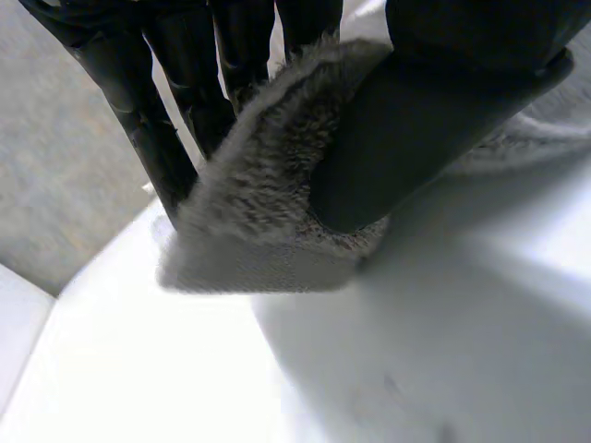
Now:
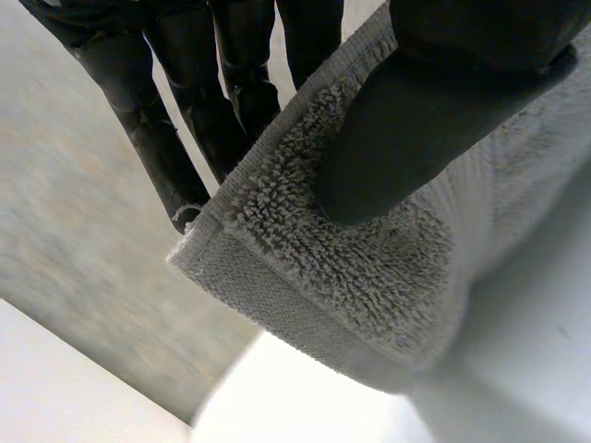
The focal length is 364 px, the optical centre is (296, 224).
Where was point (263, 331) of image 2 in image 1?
[152, 203]
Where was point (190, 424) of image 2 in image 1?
[57, 296]
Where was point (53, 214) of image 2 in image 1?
out of view
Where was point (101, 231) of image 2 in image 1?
out of view
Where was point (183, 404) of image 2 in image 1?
[48, 275]
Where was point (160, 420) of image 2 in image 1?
[11, 287]
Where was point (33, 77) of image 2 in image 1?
out of view
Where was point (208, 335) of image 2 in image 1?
[82, 199]
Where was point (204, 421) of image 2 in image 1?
[69, 292]
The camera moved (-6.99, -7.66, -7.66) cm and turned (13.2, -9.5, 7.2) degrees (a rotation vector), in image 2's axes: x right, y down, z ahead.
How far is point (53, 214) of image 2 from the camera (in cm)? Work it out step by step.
Match in image 1: out of view, so can't triangulate
Depth ≈ 62.1 cm
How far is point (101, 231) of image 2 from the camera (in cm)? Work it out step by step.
Match in image 1: out of view, so can't triangulate
Depth ≈ 64.1 cm
